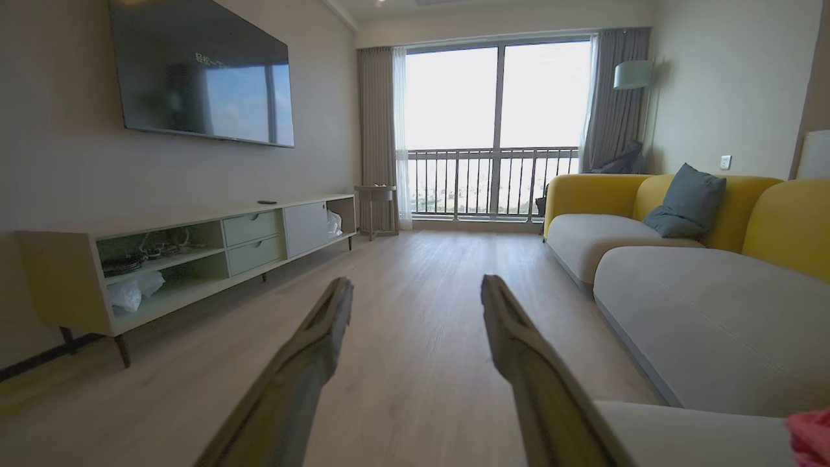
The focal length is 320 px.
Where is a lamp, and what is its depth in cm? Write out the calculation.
Location: (632, 74)
Edges: (614, 76), (652, 73)
Span in pixels = sqrt((652 - 614)^2 + (76 - 73)^2) = 38 px
True span: about 31.8 cm
Depth = focal length * true span / span in pixels = 320 * 31.8 / 38 = 267.8 cm
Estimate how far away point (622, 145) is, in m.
3.170
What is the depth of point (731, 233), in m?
1.310
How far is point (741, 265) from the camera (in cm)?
102.7
